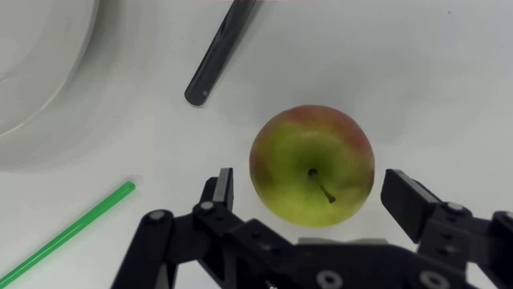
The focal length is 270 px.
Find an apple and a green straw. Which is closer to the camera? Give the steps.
Apple: pixel (312, 157), depth: about 13.3 cm
Green straw: pixel (127, 188), depth: about 20.9 cm
Depths: 13.3 < 20.9
Closer to the camera: apple
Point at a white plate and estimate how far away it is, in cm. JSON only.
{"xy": [45, 25], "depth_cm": 19.4}
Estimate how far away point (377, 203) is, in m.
0.193
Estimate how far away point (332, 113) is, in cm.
14.1
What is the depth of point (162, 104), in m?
0.202
